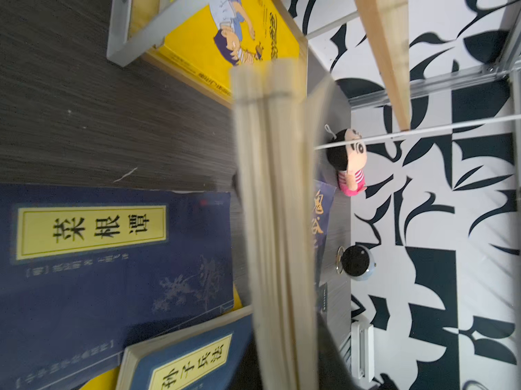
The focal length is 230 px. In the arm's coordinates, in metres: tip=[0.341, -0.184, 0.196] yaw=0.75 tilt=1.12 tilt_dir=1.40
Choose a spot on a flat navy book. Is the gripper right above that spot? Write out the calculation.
Flat navy book: at (94, 265)
Spot straight below the gripper: (107, 280)
Error right in the image ≈ -0.008 m
Error up in the image ≈ 0.012 m
Image right, in the arm's axes = (cos(yaw), sin(yaw)) = (cos(0.75), sin(0.75)) = (0.732, 0.682)
Image up, in the arm's axes = (-sin(yaw), cos(yaw)) = (-0.682, 0.732)
Move = error right · image right + error up · image up = -0.008 · (0.732, 0.682) + 0.012 · (-0.682, 0.732) = (-0.014, 0.003) m
New position = tip + move = (0.341, -0.184) + (-0.014, 0.003) = (0.327, -0.181) m
Distance to move = √((-0.014)² + 0.003²) = 0.014 m
Lined up (within 0.02 m)? 0.014 < 0.02, so yes
